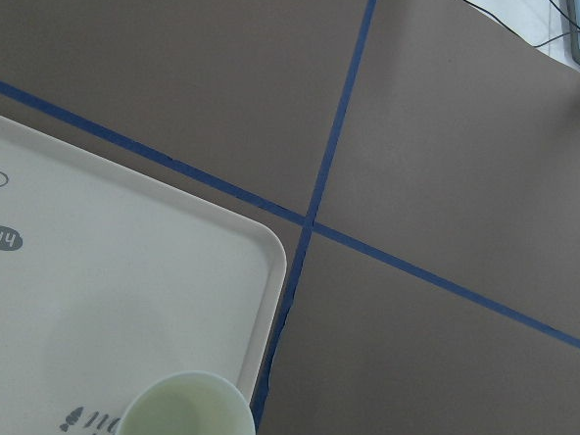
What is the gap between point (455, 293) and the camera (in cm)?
45.9

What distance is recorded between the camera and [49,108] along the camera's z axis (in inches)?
14.00

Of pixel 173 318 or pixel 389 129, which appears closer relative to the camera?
pixel 173 318

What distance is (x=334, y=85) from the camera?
478mm

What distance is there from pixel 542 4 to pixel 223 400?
974 mm

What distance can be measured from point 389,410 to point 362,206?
0.19 metres

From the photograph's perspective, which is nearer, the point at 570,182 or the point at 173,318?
the point at 173,318

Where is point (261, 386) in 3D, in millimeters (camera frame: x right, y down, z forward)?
(-23, 132, 356)

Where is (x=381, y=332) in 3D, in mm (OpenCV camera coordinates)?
(83, 104, 412)

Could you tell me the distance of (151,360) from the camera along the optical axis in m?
0.33

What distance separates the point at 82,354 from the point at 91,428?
49 mm

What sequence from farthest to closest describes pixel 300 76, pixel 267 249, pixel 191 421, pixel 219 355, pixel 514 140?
pixel 514 140
pixel 300 76
pixel 267 249
pixel 219 355
pixel 191 421

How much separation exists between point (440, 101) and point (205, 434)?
0.43m

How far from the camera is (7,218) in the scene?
320 millimetres

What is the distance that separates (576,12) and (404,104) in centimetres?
63.7

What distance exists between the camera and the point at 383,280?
429 millimetres

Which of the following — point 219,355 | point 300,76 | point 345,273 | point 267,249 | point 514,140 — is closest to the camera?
point 219,355

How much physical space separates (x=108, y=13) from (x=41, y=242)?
213 mm

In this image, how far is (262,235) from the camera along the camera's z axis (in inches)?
15.18

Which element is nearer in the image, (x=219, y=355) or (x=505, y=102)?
(x=219, y=355)

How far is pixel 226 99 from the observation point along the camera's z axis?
0.42 m

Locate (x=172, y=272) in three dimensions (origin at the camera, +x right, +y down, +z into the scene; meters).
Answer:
(-0.091, 0.043, 0.354)

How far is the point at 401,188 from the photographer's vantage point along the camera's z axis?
47.2cm
